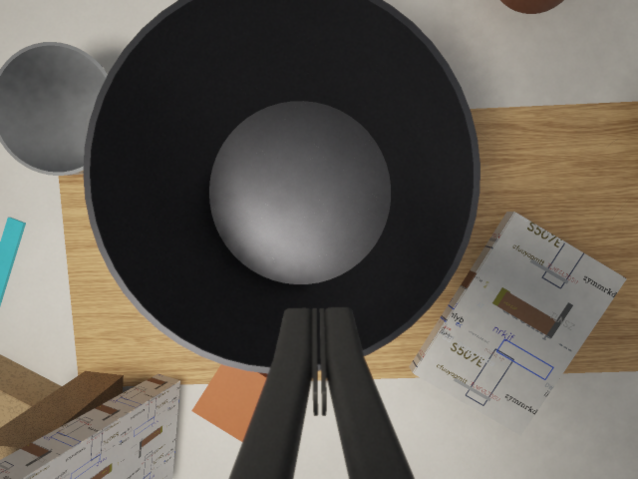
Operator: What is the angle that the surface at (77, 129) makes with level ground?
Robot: approx. 77°
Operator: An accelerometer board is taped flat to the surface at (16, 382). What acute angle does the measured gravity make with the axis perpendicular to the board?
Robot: approx. 90°
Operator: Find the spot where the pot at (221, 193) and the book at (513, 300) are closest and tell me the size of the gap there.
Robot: approx. 87 millimeters
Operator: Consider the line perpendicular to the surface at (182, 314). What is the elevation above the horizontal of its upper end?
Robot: approx. 1°
